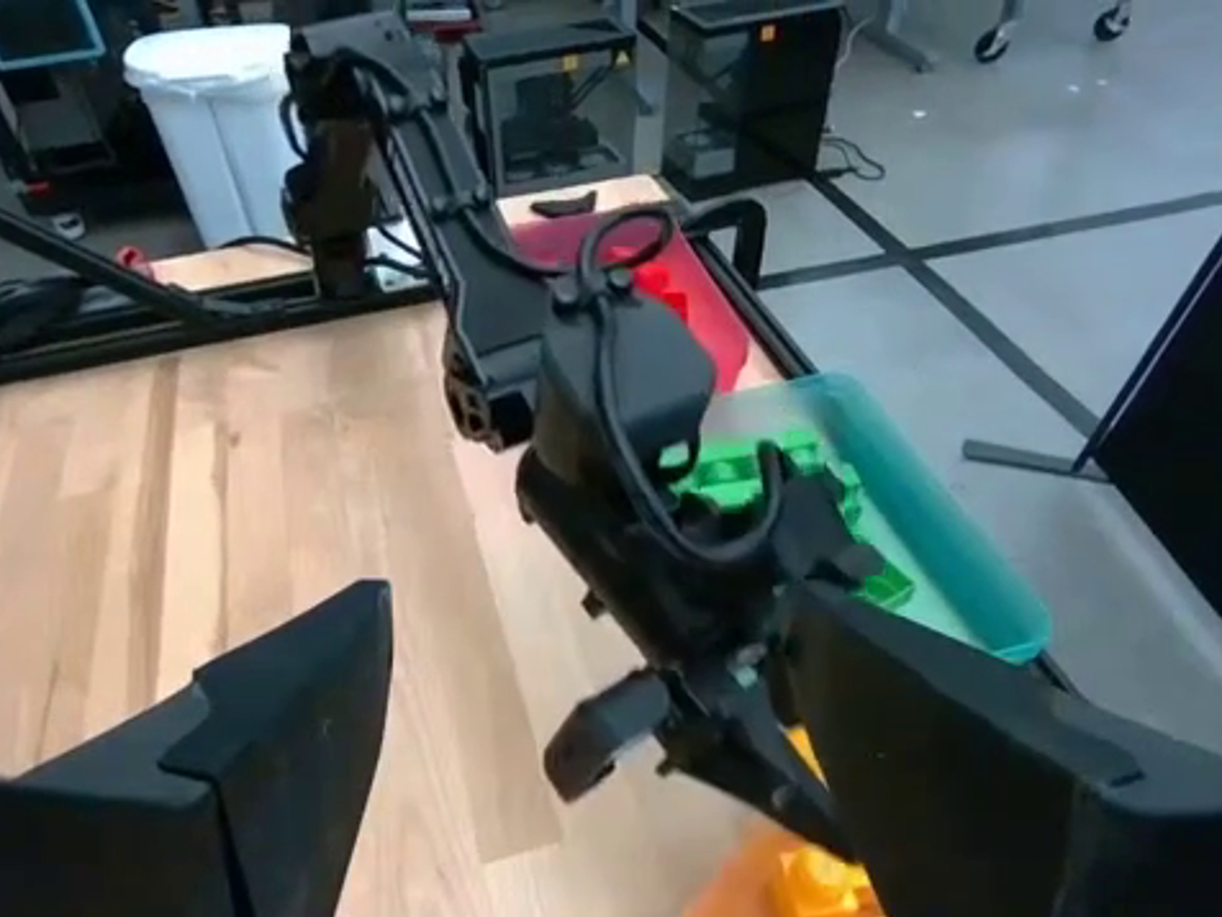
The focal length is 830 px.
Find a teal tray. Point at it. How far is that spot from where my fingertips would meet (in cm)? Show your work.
Where the fingertips would meet: at (601, 605), depth ≈ 10.9 cm
Teal tray: at (974, 602), depth ≈ 53.3 cm
Ahead = object depth - fingertip depth = 53.3 - 10.9 = 42.4 cm
Right of the fingertips ≈ 28.3 cm
Down from the fingertips ≈ 7.1 cm
Straight-line distance = √(ahead² + right² + down²) = √(42.4² + 28.3² + 7.1²) = 51.5 cm
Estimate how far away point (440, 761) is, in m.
0.508
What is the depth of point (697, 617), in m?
0.318
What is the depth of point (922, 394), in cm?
192.2
